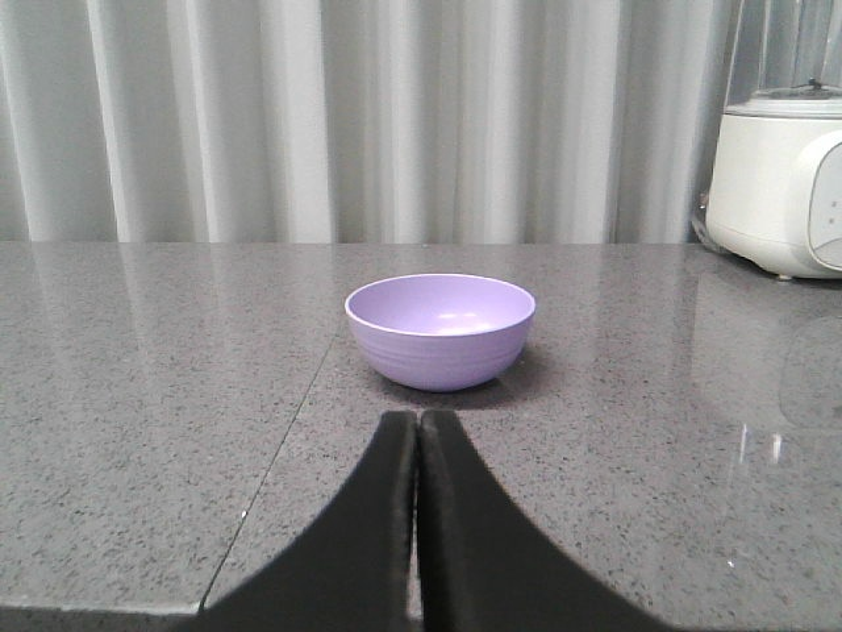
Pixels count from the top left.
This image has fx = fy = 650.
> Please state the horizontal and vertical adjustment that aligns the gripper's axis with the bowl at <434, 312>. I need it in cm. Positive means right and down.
+1.6, +12.7
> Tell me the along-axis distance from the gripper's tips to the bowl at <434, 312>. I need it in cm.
37.7
